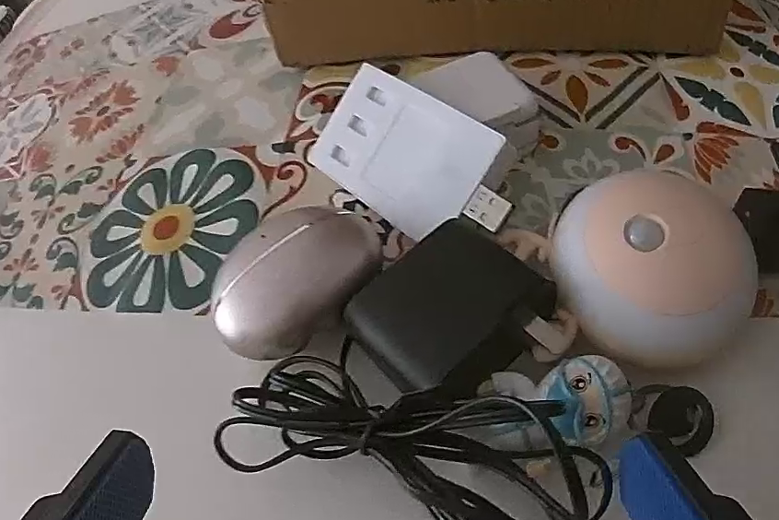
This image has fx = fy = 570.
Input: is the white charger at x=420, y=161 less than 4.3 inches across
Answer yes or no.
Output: Yes.
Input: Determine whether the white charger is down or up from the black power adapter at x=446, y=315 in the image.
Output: Up.
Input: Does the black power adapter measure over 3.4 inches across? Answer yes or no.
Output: No.
